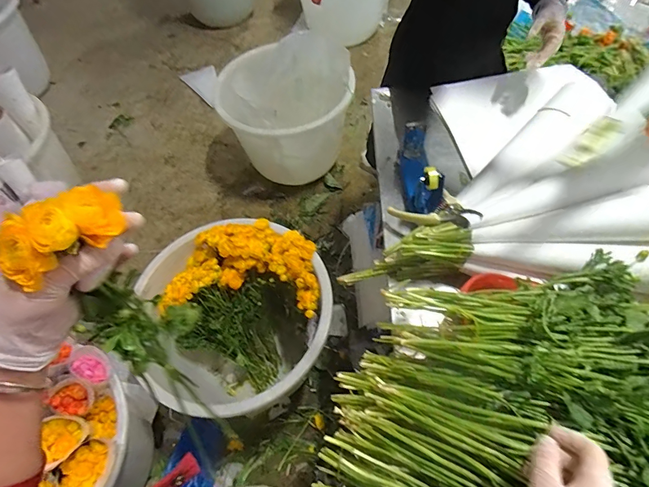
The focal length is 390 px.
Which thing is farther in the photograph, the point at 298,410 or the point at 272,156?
the point at 272,156

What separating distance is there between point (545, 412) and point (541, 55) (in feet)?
2.410

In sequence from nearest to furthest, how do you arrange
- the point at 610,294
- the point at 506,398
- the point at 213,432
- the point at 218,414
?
the point at 506,398 < the point at 610,294 < the point at 218,414 < the point at 213,432

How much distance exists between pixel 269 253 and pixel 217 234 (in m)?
0.175

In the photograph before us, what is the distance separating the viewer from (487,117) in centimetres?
95.3

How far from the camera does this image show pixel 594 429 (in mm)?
456

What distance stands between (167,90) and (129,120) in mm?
308

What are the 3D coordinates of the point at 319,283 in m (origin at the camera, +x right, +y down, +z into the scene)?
(-0.014, 0.117, 1.140)

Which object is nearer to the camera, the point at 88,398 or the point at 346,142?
the point at 88,398

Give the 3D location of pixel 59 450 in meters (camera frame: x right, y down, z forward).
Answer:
(-0.645, 0.504, 0.954)

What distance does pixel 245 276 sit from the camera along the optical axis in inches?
47.97

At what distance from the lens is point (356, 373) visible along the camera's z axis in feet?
2.015

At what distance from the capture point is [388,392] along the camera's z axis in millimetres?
547

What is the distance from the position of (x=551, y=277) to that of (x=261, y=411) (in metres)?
1.113

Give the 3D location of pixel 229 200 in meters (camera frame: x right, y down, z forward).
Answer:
(-0.466, -0.209, 1.927)

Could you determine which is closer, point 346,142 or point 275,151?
point 275,151

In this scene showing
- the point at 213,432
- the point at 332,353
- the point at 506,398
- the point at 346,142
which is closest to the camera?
the point at 506,398

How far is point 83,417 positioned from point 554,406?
1.056 metres

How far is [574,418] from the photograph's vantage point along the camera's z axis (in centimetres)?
45.5

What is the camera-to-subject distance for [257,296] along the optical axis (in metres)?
1.309

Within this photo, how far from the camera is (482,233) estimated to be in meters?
0.675

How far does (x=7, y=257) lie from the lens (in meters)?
0.268

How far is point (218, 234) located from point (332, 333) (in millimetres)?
595
